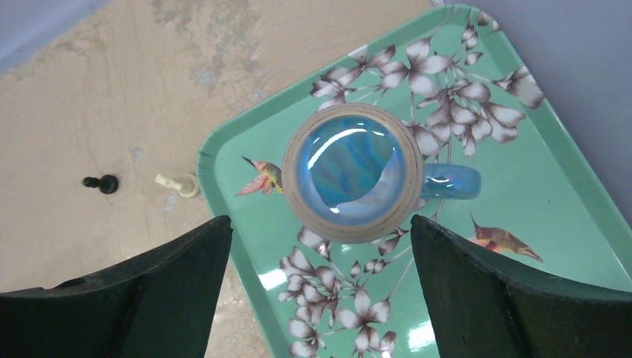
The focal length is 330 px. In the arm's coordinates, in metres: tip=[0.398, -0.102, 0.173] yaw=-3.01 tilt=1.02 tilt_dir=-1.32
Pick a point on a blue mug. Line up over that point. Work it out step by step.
Blue mug: at (352, 171)
Going straight down, the gripper lands at: (350, 244)
Error right in the image ≈ 0.013 m
Error up in the image ≈ 0.039 m
Image right, in the arm's axes = (cos(yaw), sin(yaw)) = (cos(-3.01), sin(-3.01)) = (-0.991, -0.131)
Image up, in the arm's axes = (-sin(yaw), cos(yaw)) = (0.131, -0.991)
Move = error right × image right + error up × image up = 0.013 × (-0.991, -0.131) + 0.039 × (0.131, -0.991) = (-0.008, -0.040) m
Target = tip + move = (0.398, -0.102) + (-0.008, -0.040) = (0.390, -0.142) m
Length of the move = √((-0.008)² + (-0.040)²) = 0.041 m
Already lined up (within 0.02 m)? 0.041 ≥ 0.02, so no
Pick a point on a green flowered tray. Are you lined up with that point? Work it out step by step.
Green flowered tray: at (246, 224)
Going straight down, the gripper lands at: (350, 244)
Error right in the image ≈ -0.101 m
Error up in the image ≈ 0.019 m
Image right, in the arm's axes = (cos(yaw), sin(yaw)) = (cos(-3.01), sin(-3.01)) = (-0.991, -0.131)
Image up, in the arm's axes = (-sin(yaw), cos(yaw)) = (0.131, -0.991)
Move = error right × image right + error up × image up = -0.101 × (-0.991, -0.131) + 0.019 × (0.131, -0.991) = (0.103, -0.006) m
Target = tip + move = (0.398, -0.102) + (0.103, -0.006) = (0.501, -0.108) m
Length of the move = √(0.103² + (-0.006)²) = 0.103 m
Lined up (within 0.02 m)? 0.103 ≥ 0.02, so no
